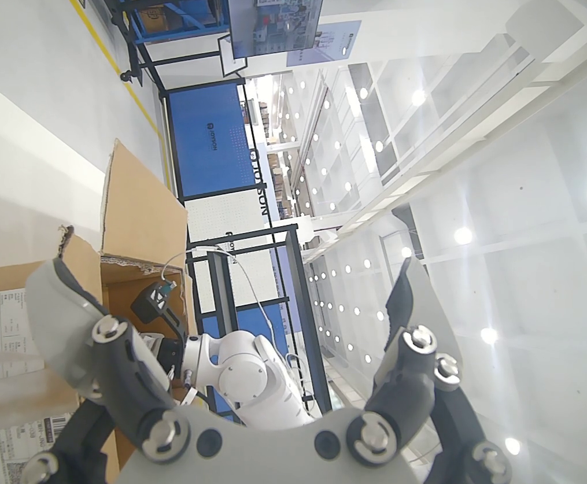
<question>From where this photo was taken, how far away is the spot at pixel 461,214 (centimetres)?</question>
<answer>445.8</answer>
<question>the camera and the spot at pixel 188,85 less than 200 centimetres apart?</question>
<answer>no</answer>
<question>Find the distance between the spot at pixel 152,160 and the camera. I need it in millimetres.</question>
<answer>2835</answer>
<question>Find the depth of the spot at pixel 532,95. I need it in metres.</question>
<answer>4.368</answer>
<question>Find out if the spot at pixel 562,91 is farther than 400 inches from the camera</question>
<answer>no</answer>
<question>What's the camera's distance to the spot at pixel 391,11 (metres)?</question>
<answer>3.297</answer>
